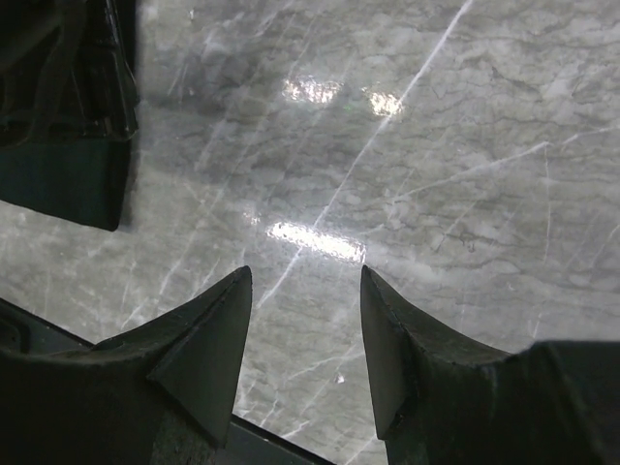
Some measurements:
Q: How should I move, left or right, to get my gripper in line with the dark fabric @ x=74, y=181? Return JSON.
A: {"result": "left"}
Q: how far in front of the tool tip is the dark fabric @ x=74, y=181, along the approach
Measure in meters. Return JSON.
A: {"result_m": 0.159}
